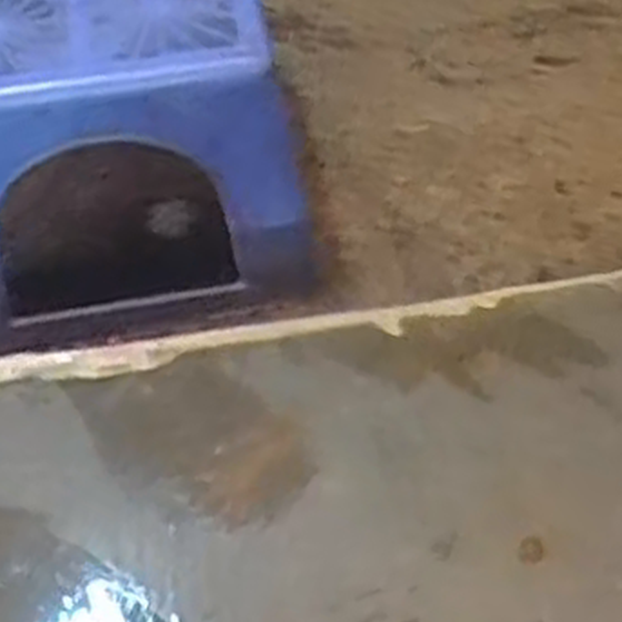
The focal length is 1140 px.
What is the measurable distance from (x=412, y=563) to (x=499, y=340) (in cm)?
12.8

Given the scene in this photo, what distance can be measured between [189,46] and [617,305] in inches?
10.76

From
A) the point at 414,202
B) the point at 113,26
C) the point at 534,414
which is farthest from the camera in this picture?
the point at 414,202

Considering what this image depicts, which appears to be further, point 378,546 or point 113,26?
point 113,26

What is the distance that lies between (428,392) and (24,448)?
0.201m

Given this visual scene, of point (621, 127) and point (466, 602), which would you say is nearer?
point (466, 602)

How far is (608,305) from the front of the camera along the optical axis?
0.607m

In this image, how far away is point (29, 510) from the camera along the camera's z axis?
0.548m

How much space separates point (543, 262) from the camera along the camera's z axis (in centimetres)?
79.6

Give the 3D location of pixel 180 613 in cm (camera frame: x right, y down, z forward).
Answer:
(-5.8, 13.5, 52.1)

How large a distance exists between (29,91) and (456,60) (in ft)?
1.383

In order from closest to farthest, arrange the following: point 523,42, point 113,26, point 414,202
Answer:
point 113,26 < point 414,202 < point 523,42

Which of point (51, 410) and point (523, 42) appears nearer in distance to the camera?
point (51, 410)

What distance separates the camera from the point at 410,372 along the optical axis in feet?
1.896

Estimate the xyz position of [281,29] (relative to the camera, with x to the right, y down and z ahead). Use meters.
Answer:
(-0.024, -0.236, 0.944)

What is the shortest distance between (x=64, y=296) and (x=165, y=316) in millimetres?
98

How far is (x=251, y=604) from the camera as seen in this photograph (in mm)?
522

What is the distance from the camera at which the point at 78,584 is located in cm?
53.0

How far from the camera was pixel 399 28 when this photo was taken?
3.070 ft

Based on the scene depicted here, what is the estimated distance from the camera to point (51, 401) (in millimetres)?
582

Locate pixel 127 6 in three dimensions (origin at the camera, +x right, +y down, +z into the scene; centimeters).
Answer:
(-10.6, -17.6, 64.9)

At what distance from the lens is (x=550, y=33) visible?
3.078 ft

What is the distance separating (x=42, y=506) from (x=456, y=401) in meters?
0.207
